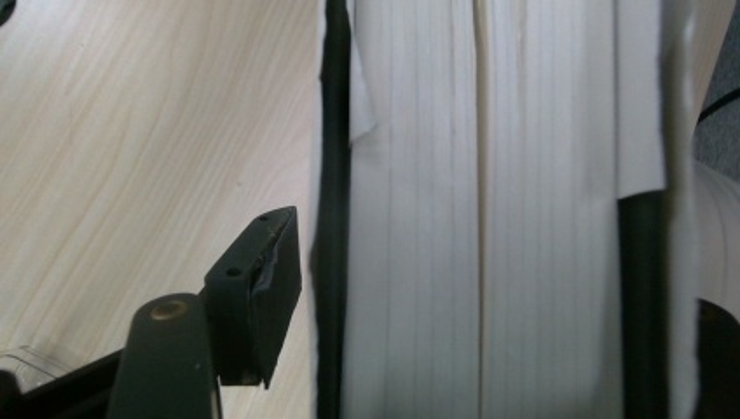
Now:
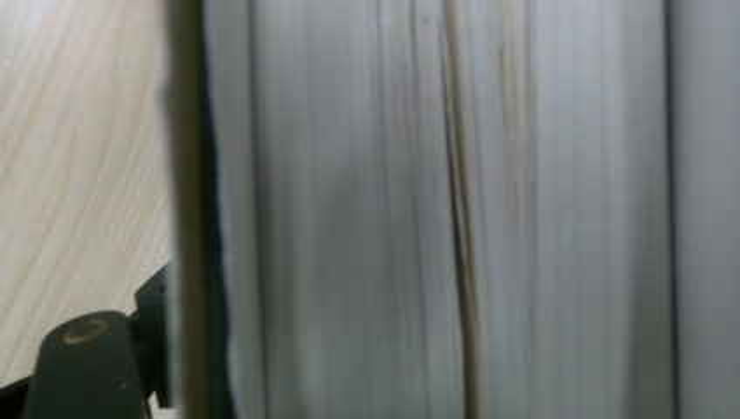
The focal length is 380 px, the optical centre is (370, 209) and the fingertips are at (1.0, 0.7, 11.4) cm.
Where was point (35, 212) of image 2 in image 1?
[88, 176]
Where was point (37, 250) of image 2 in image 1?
[85, 210]
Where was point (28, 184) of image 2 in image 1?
[85, 151]
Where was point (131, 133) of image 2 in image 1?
[179, 112]
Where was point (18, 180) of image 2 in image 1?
[77, 148]
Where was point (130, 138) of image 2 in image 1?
[177, 116]
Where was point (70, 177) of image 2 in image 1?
[122, 147]
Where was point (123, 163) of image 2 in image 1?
[168, 137]
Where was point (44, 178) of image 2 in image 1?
[99, 147]
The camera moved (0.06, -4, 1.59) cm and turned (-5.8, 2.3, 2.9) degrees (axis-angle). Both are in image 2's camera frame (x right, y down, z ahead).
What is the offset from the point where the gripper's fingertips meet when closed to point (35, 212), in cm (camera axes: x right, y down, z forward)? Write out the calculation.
Same point in image 1: (88, 176)
Lens distortion: small
Corrected for the turn = (88, 176) rotated by (5.8, -2.3, -2.9) degrees = (57, 151)
Disparity in y = 151 − 212 = -61 px
Pixels from centre = 151 − 209 = -58 px
Depth = (focal length × move down − pixels from centre × move ahead) / disparity = (380 × (-4) − (-58) × 1.59) / (-61) = (-1520 − (-92.22)) / (-61) = -1427.78 / (-61) = 23.4 cm
Right of the camera ≈ -20.8 cm
Down from the camera ≈ 0.1 cm
From the fingertips = (right, down, depth) − fingertips = (-20.8, 0.1, 23.4) − (1.0, 0.7, 11.4) = (-21.8, -0.6, 12.0) cm
Between the fingers? no
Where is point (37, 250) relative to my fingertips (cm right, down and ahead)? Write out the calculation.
Same point in image 1: (85, 210)
Lens distortion: small
Corrected for the turn = (85, 210) rotated by (5.8, -2.3, -2.9) degrees = (59, 186)
Disparity in y = 186 − 250 = -64 px
Pixels from centre = 186 − 209 = -23 px
Depth = (focal length × move down − pixels from centre × move ahead) / disparity = (380 × (-4) − (-23) × 1.59) / (-64) = (-1520 − (-36.57)) / (-64) = -1483.43 / (-64) = 23.2 cm
Right of the camera ≈ -20.6 cm
Down from the camera ≈ 2.5 cm
From the fingertips = (right, down, depth) − fingertips = (-20.6, 2.5, 23.2) − (1.0, 0.7, 11.4) = (-21.6, 1.8, 11.8) cm
Between the fingers? no
